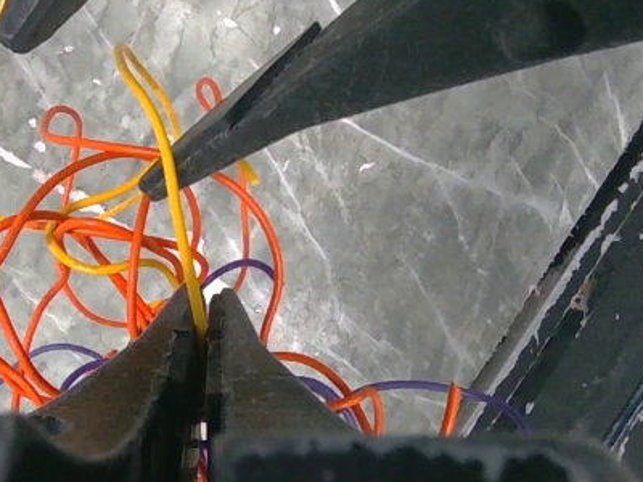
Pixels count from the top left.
The camera is separated from point (x=82, y=365) by 250 millimetres.
The estimated depth of point (x=20, y=272) from the camera is 239 millimetres.
The image puts point (x=222, y=312) at a depth of 125 millimetres.
Looking through the camera, point (x=248, y=124) is about 110 millimetres away.
The depth of point (x=438, y=246) is 284 millimetres.
Relative to point (x=462, y=49), point (x=258, y=259) is further back by 175 millimetres.
